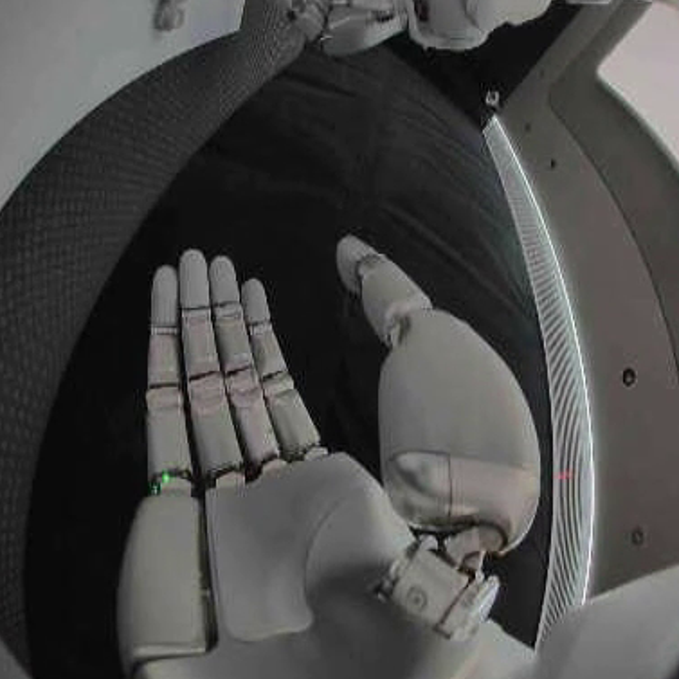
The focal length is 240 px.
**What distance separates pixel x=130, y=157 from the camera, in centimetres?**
Looks like 15.1 centimetres.

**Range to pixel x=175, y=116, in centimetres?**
The depth is 19.0 centimetres.

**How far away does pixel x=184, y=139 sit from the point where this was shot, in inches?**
Close to 9.1 inches.

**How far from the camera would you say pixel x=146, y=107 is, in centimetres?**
It's roughly 14.0 centimetres from the lens.

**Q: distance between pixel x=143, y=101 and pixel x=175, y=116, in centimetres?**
Somewhere around 6.7 centimetres.

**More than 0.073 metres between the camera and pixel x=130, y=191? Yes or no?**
Yes

